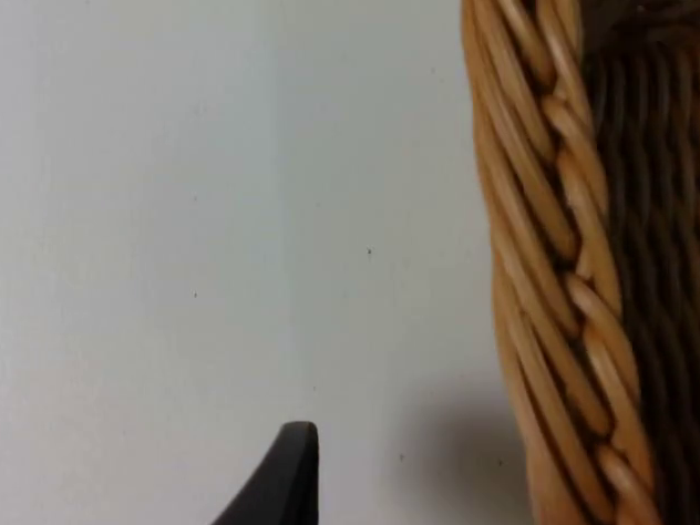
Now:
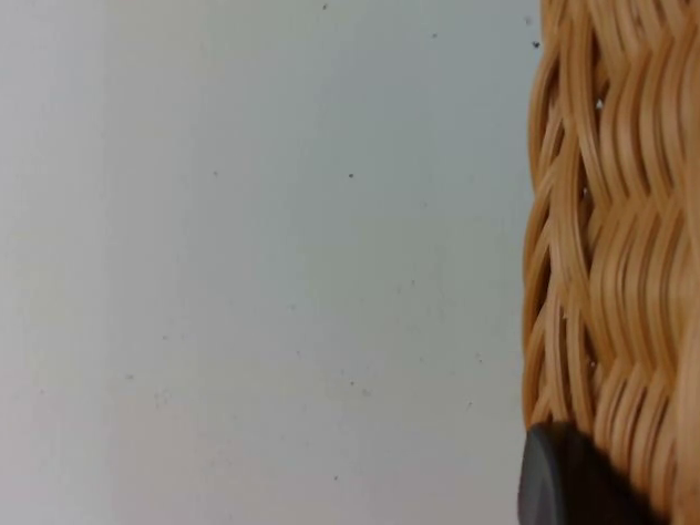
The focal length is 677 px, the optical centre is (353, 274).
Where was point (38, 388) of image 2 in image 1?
out of view
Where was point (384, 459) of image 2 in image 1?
out of view
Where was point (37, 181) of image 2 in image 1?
[93, 280]
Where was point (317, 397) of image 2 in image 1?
out of view
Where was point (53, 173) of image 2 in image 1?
[119, 267]
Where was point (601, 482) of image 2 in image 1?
on the gripper
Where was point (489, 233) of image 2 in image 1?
out of view
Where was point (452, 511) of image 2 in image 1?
out of view
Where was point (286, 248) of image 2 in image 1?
[481, 379]
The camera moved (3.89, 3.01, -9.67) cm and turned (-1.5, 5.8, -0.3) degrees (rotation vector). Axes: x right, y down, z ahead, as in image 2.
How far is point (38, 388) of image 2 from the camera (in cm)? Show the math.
Match in image 1: out of view, so can't triangulate
Estimated depth ≈ 23.7 cm
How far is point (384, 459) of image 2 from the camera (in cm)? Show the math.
Match in image 1: out of view, so can't triangulate
Estimated depth ≈ 25.8 cm
